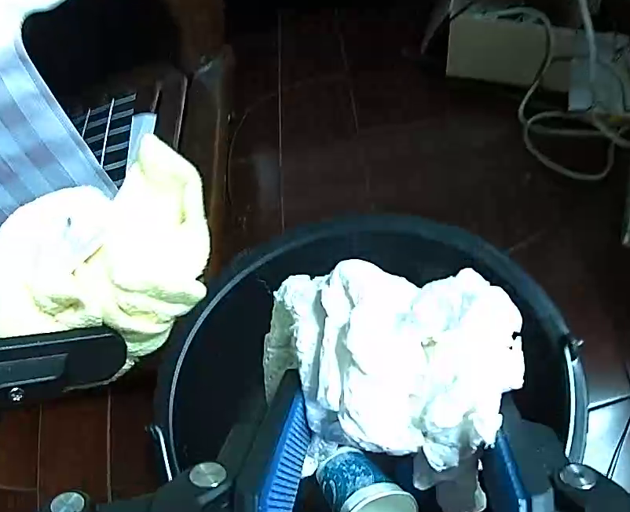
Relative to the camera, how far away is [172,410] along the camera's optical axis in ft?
0.861

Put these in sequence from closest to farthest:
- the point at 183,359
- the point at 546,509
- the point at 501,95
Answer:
1. the point at 546,509
2. the point at 183,359
3. the point at 501,95

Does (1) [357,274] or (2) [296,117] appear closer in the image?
(1) [357,274]

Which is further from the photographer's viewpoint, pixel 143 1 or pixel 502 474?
pixel 143 1

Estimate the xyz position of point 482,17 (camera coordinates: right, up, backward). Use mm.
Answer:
(233, 350, -610)

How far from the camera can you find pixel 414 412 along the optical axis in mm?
90

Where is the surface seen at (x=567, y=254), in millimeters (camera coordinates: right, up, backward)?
(299, 2, -518)

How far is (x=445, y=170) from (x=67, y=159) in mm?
507

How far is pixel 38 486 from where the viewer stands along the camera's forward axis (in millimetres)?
496

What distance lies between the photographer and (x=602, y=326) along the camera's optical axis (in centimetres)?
46.2

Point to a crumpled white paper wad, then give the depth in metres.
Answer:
(406, 348), 0.092 metres

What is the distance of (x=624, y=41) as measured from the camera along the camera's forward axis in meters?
0.661

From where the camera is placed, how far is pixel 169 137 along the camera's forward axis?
633 mm

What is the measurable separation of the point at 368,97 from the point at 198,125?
27.1 centimetres

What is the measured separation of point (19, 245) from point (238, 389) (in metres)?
0.234

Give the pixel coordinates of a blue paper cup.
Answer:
[368, 496]

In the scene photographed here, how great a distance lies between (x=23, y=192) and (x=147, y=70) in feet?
1.955

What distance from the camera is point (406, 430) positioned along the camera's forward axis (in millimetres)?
91

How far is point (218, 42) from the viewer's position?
69.8 cm
